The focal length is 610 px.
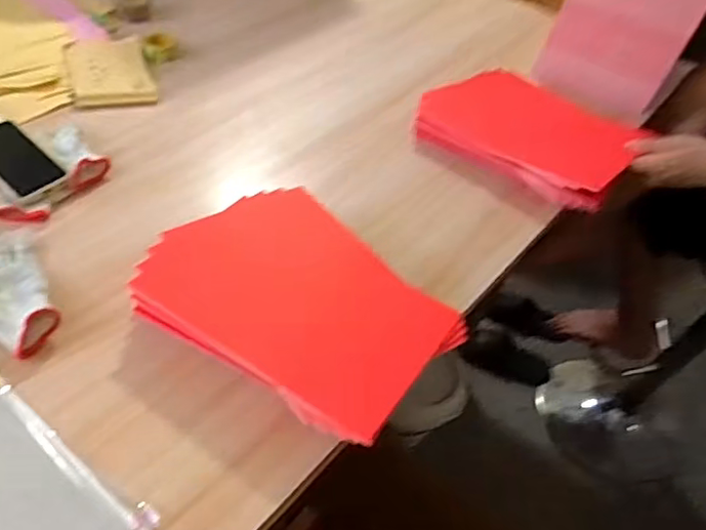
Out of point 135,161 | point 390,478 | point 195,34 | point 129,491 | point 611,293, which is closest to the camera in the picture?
point 129,491

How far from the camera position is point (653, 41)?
1320 millimetres

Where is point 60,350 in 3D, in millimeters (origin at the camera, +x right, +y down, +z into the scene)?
(-313, 89, 603)

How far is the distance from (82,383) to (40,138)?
0.416 meters

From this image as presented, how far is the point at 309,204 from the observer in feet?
2.498

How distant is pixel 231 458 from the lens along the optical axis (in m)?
0.545

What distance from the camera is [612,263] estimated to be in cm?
157.8

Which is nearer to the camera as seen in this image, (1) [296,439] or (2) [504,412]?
(1) [296,439]

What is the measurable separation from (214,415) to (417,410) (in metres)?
0.862

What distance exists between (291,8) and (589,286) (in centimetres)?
95.9

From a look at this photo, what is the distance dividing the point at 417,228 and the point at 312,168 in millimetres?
187

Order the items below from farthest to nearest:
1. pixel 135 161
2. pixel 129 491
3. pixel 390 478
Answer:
pixel 390 478 → pixel 135 161 → pixel 129 491

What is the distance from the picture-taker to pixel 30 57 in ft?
3.219

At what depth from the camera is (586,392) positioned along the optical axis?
1.729 meters

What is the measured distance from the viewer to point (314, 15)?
1313 millimetres

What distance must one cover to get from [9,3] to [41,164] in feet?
1.517

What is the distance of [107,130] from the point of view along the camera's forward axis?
88.0 centimetres

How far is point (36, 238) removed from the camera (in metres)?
0.692

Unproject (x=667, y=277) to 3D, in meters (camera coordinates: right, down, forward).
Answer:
(0.730, 0.043, 1.648)

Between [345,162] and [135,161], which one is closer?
[135,161]

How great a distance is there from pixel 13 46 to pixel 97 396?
28.48 inches

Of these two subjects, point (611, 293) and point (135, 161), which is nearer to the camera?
point (135, 161)

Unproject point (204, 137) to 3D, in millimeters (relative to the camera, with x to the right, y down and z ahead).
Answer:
(-229, -191, 927)
